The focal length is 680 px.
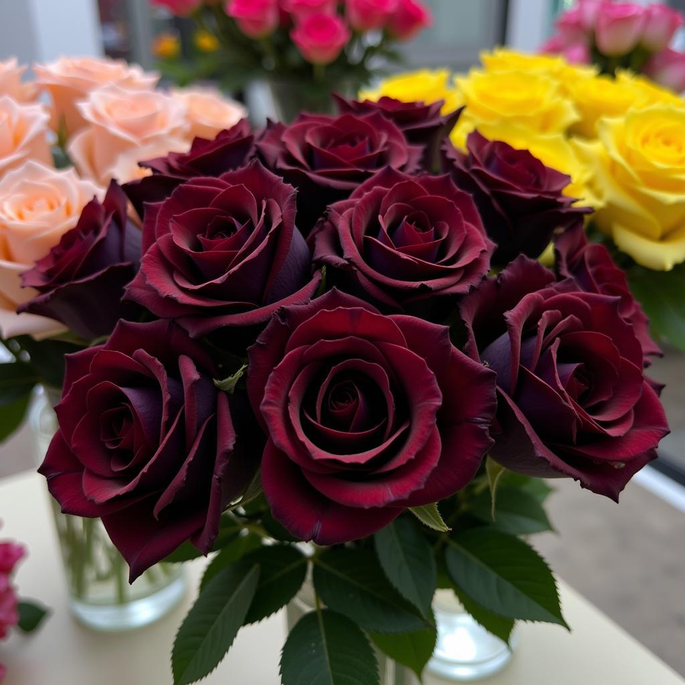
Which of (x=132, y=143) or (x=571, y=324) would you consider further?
(x=132, y=143)

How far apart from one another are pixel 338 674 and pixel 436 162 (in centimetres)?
30

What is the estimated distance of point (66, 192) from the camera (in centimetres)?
41

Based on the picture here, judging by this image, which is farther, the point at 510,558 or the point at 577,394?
the point at 510,558

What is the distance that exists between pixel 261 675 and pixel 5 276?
0.35 m

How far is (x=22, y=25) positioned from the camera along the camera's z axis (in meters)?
1.51

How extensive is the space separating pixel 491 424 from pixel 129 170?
11.7 inches

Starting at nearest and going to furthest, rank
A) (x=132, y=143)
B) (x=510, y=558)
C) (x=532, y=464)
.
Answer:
(x=532, y=464), (x=510, y=558), (x=132, y=143)

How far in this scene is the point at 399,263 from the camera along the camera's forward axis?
28cm

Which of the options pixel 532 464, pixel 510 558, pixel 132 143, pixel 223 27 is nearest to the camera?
pixel 532 464

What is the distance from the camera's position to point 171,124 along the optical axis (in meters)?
0.47

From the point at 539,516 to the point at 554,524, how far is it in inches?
33.4

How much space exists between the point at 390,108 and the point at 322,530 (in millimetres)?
267

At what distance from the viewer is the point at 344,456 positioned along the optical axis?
0.24 m

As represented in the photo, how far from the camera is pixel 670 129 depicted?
42cm

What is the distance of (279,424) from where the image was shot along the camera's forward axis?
0.80 feet

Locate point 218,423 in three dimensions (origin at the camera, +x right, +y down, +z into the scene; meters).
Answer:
(-0.05, 0.03, 0.27)

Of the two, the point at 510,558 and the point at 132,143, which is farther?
the point at 132,143

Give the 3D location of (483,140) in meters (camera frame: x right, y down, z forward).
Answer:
(0.08, -0.12, 0.39)

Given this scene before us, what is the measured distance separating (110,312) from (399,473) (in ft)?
0.61

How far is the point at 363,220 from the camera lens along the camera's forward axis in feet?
0.98

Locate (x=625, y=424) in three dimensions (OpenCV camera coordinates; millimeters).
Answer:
(116, 33, 277)

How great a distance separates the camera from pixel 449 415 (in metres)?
0.26
